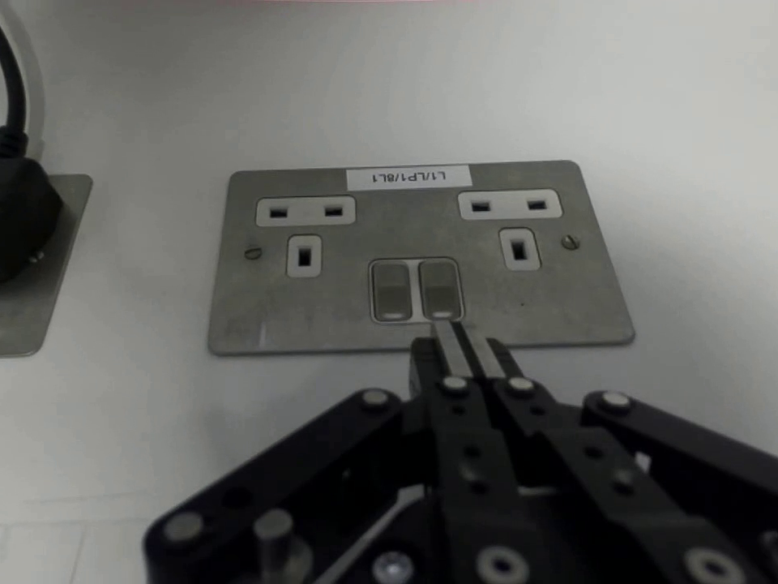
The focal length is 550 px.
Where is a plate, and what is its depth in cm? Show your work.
Pixel: (420, 227)
Edge pixels: (218, 263), (607, 252)
Span in pixels = √((607 - 218)² + (263 - 252)²) = 389 px
True span ≈ 14.7 cm
Depth = focal length · true span / span in pixels = 550 · 14.7 / 389 = 20.8 cm
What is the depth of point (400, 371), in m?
0.187
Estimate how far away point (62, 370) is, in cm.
19.1
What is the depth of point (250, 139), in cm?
24.9
